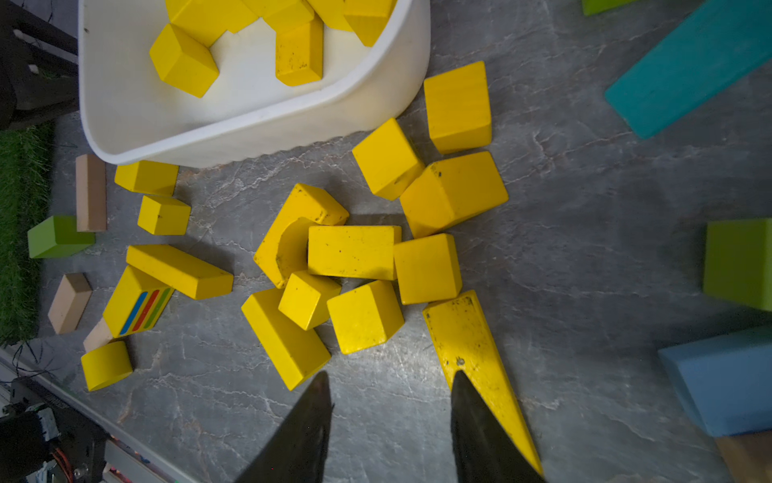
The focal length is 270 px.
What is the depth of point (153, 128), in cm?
21.3
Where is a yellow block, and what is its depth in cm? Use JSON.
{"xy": [459, 331], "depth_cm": 14.3}
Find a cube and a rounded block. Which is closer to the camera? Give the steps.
Cube: pixel (456, 89), depth ≈ 13.2 cm
Rounded block: pixel (105, 363), depth ≈ 25.3 cm
Depths: 13.2 < 25.3
Answer: cube
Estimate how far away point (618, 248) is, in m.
0.132
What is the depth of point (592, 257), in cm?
13.6
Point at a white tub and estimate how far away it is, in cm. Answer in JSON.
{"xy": [253, 116], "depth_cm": 12.9}
